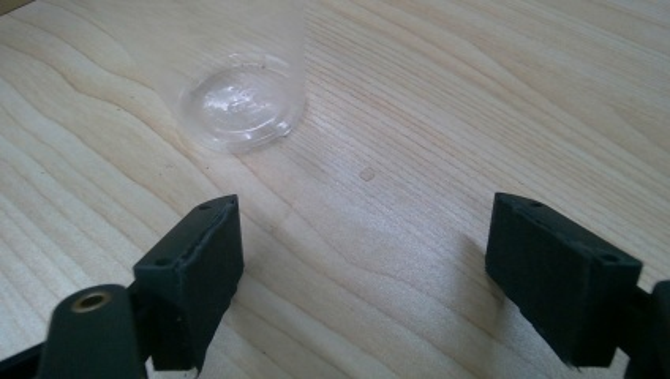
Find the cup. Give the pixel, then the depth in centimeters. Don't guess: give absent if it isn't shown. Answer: [240, 98], 13.5 cm
